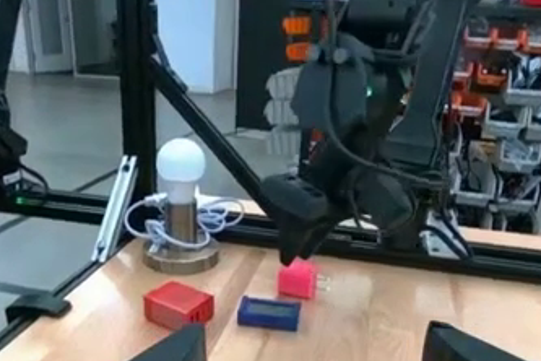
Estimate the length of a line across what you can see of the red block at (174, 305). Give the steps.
Physical size ≈ 7.0 cm
Opposite edges: (145, 294), (210, 319)
Size in the image = √((210 − 145)² + (319 − 294)²) = 70 px
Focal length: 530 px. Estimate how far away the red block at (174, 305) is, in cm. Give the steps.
Distance = focal length × physical size / size in the image = 530 × 7.0 / 70 = 53.0 cm
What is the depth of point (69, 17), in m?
5.337
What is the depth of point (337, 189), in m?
0.492
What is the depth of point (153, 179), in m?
0.711
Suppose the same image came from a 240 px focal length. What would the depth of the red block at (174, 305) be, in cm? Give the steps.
Distance = focal length × physical size / size in the image = 240 × 7.0 / 70 = 24.0 cm
